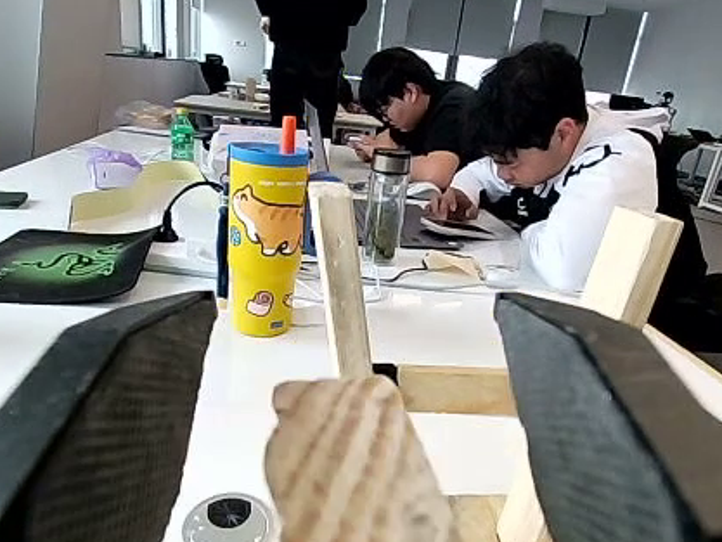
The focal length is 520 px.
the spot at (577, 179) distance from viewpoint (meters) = 0.91
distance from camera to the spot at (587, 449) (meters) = 0.07
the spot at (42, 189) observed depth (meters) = 1.06
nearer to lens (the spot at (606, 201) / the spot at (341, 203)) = spot at (341, 203)
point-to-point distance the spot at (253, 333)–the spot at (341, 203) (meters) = 0.38
